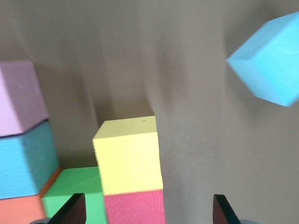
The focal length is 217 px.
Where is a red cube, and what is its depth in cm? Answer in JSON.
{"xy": [134, 215], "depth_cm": 21.7}
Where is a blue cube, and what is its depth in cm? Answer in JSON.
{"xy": [16, 162], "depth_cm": 19.8}
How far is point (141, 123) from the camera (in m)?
0.232
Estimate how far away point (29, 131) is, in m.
0.212
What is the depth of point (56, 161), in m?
0.262
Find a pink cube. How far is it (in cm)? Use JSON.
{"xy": [7, 97], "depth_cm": 18.4}
